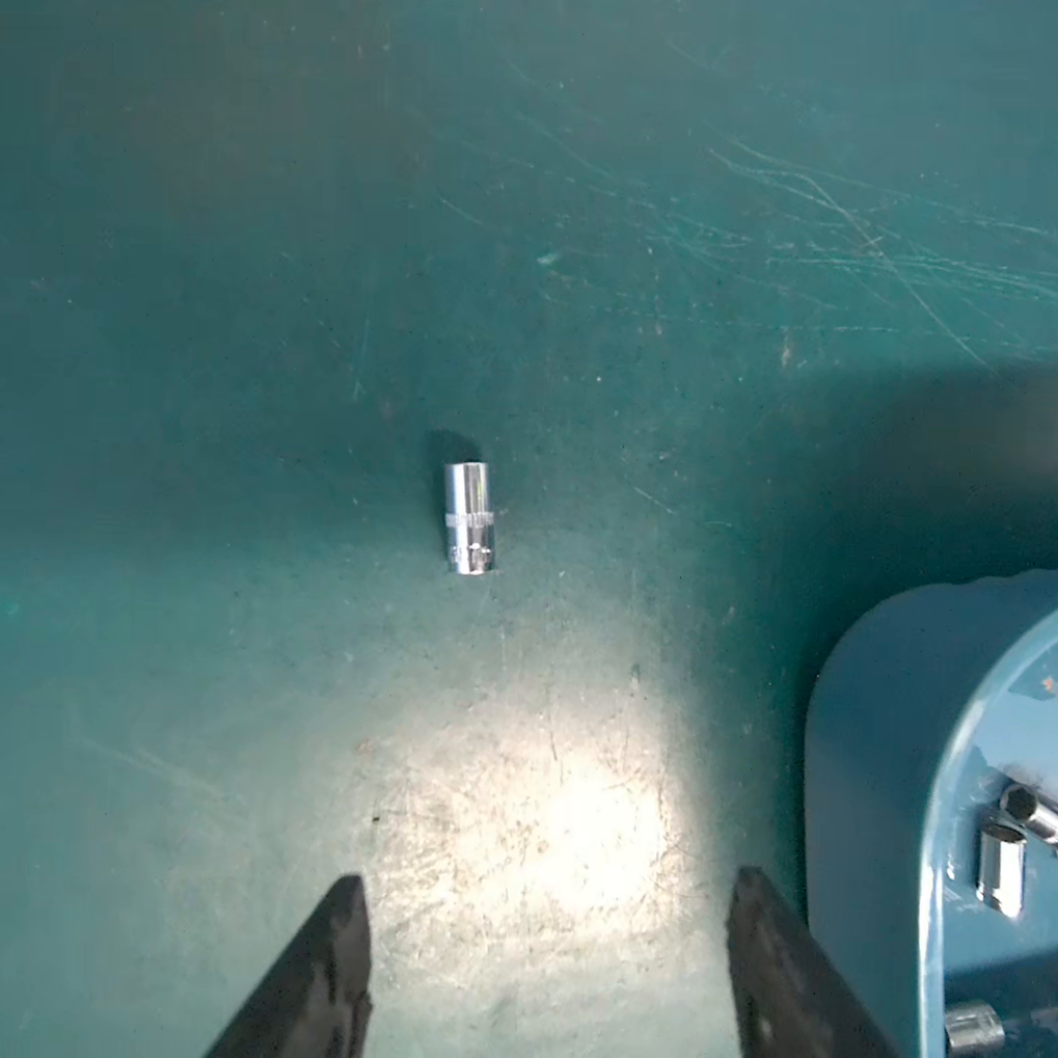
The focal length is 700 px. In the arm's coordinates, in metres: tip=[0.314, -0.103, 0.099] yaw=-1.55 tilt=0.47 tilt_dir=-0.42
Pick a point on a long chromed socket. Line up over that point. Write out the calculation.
Long chromed socket: at (468, 484)
Spot straight below the gripper: (483, 655)
Gap right in the picture ≈ -0.004 m
Gap up in the picture ≈ 0.041 m
Picture right, in the arm's axes = (cos(yaw), sin(yaw)) = (cos(-1.55), sin(-1.55)) = (0.021, -1.000)
Picture up, in the arm's axes = (-sin(yaw), cos(yaw)) = (1.000, 0.021)
Move = gap right × picture right + gap up × picture up = -0.004 × (0.021, -1.000) + 0.041 × (1.000, 0.021) = (0.041, 0.005) m
New position = tip + move = (0.314, -0.103) + (0.041, 0.005) = (0.355, -0.098) m
Distance to move = √(0.041² + 0.005²) = 0.041 m
Lined up to begin with (within 0.02 m)? 0.041 ≥ 0.02, so no
